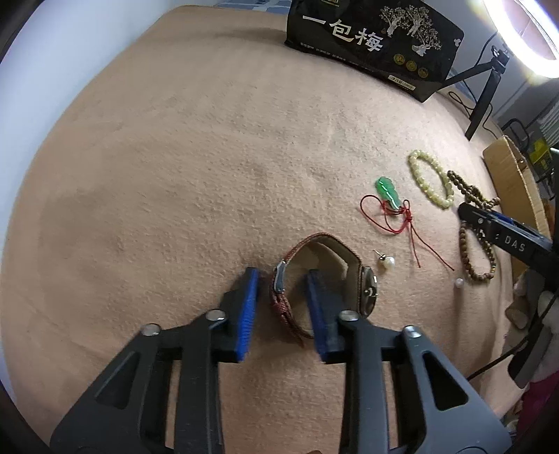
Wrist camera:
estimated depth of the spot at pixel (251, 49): 204 mm
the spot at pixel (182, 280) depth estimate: 108 mm
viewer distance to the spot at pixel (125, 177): 120 mm
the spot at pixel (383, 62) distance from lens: 207 mm
